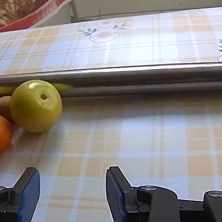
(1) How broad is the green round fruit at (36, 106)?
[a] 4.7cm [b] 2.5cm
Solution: [a] 4.7cm
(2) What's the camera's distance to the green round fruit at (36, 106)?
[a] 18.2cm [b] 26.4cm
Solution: [b] 26.4cm
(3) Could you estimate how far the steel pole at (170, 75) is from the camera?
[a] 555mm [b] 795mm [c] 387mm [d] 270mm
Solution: [d] 270mm
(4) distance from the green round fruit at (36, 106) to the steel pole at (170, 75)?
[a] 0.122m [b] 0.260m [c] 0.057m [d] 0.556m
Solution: [a] 0.122m
